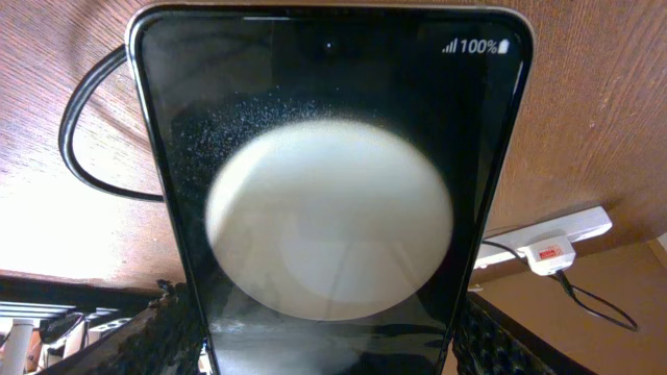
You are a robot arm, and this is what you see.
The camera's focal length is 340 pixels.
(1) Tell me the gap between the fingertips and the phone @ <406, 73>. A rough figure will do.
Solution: about 0.07 meters
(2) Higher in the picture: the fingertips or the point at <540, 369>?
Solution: the fingertips
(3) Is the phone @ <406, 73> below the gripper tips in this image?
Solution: no
